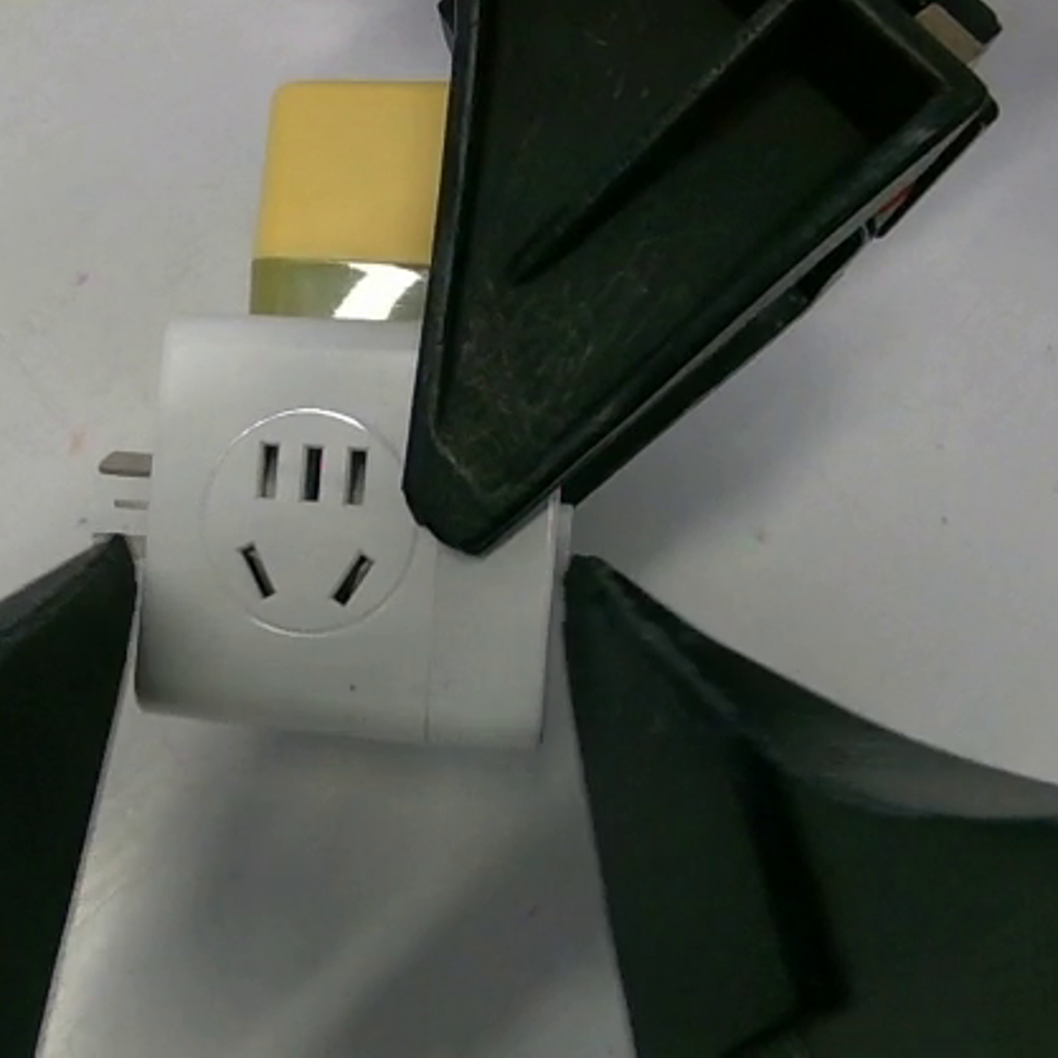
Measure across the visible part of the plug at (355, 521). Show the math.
Physical size ≈ 5.6 cm
Edge pixels: (336, 731), (375, 322)
Size in pixels = √((375 − 336)² + (731 − 322)²) = 411 px
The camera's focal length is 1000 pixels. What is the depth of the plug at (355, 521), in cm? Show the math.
Depth = focal length × physical size ÷ size in pixels = 1000 × 5.6 ÷ 411 = 13.6 cm
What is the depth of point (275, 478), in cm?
13.9
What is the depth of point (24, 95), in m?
0.253
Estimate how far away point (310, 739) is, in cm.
19.3
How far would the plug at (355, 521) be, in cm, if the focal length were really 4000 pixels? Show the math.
Depth = focal length × physical size ÷ size in pixels = 4000 × 5.6 ÷ 411 = 54.5 cm
